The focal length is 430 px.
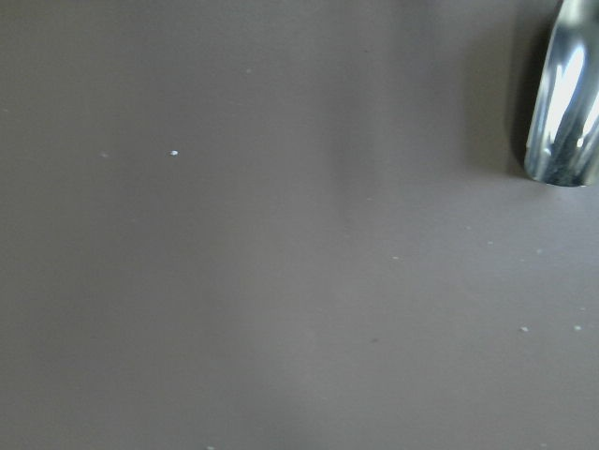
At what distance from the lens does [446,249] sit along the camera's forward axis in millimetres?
296

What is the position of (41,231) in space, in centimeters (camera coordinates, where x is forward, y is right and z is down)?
(27.5, -16.5, 0.5)

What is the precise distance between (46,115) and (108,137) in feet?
0.131

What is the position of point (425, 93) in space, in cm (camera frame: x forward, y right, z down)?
(28.9, 8.3, -8.7)

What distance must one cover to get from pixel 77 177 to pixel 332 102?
17.1 cm

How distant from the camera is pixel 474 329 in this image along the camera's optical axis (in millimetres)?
301

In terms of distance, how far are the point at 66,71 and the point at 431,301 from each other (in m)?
0.281

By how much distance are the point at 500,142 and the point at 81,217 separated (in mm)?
281

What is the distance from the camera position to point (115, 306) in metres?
0.281

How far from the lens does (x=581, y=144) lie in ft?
0.916

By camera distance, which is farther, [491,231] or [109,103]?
[491,231]

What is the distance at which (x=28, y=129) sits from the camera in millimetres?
271

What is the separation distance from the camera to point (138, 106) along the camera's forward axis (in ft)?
0.904

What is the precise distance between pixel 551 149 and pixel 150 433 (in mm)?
322

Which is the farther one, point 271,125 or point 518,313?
point 518,313

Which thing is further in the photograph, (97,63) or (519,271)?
(519,271)

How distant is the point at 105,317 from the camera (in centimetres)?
28.1

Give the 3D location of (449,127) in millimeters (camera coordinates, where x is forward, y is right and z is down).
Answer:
(292, 100, -64)

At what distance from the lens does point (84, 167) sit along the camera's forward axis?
0.275 meters

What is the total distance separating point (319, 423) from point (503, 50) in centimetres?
28.2

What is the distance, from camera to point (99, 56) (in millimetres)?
272
